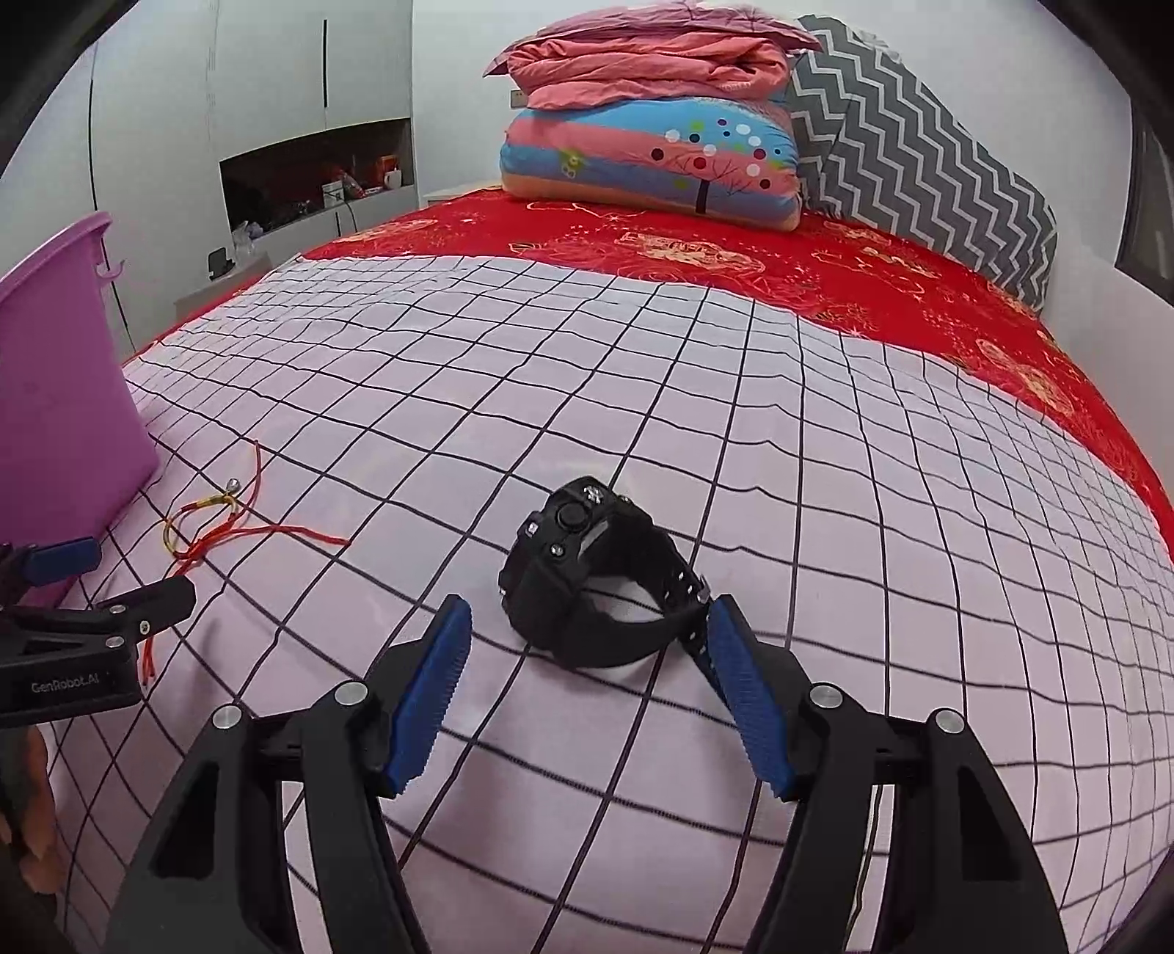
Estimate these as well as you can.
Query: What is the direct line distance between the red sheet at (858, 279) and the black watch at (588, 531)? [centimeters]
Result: Taking depth into account, the red sheet at (858, 279) and the black watch at (588, 531) are 71.9 cm apart.
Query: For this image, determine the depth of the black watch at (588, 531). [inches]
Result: From the viewpoint of this photo, the black watch at (588, 531) is 5.5 in away.
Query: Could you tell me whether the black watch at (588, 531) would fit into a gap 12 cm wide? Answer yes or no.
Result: yes
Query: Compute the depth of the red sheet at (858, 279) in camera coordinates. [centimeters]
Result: Relative to the camera, the red sheet at (858, 279) sits at a depth of 57.6 cm.
